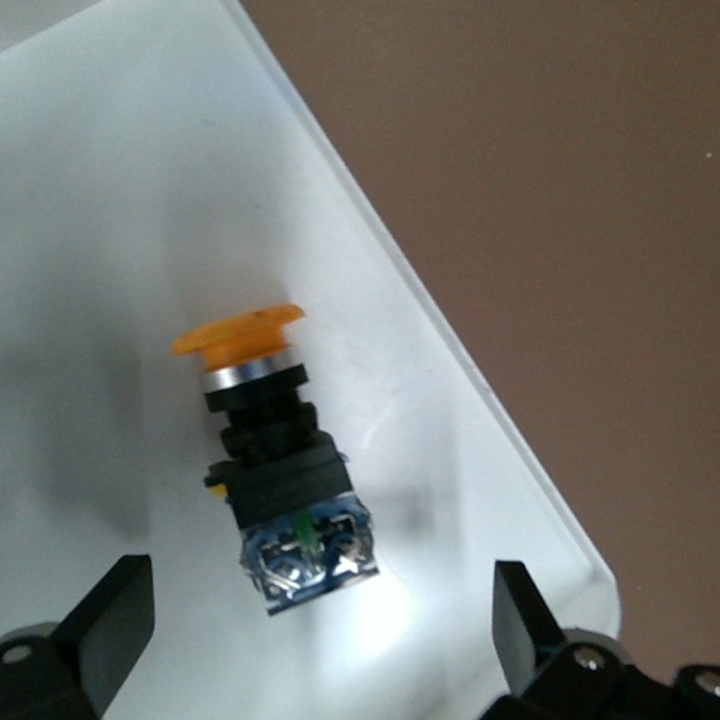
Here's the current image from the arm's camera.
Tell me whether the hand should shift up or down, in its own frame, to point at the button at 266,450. You'd move up.
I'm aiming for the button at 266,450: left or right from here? The answer is left.
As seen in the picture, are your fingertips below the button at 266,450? Yes.
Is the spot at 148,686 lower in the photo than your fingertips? Yes.
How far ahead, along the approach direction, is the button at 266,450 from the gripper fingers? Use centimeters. 0.6 centimeters ahead.
